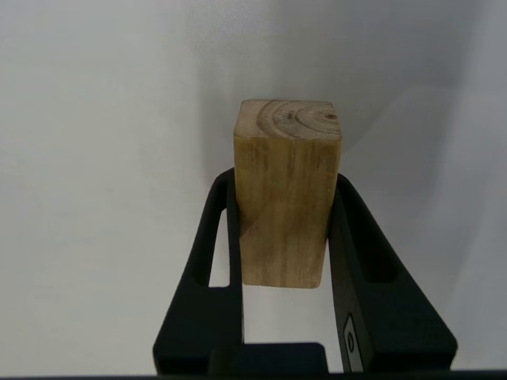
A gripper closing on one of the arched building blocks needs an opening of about 0.029 m.
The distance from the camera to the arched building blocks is 0.103 m.
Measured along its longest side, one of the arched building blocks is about 0.065 m.
